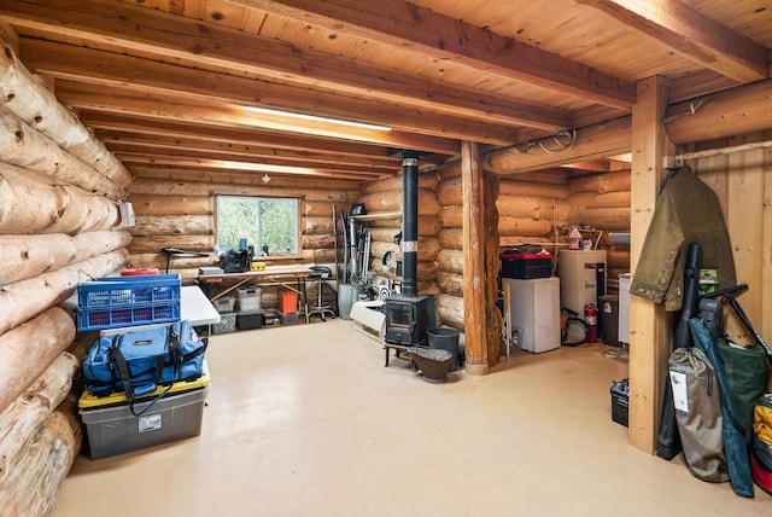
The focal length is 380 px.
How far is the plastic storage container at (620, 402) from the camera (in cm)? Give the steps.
Endpoints: (625, 378), (624, 427)
True size ≈ 39.3 cm
Apparent size = √((625 - 624)² + (427 - 378)²) = 49 px
Distance from the camera = focal length × true size / apparent size = 380 × 39.3 / 49 = 304.8 cm
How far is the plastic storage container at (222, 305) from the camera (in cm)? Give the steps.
Endpoints: (212, 301), (235, 301)
True size ≈ 38.0 cm
Apparent size = 235 - 212 = 23 px
Distance from the camera = focal length × true size / apparent size = 380 × 38.0 / 23 = 627.8 cm
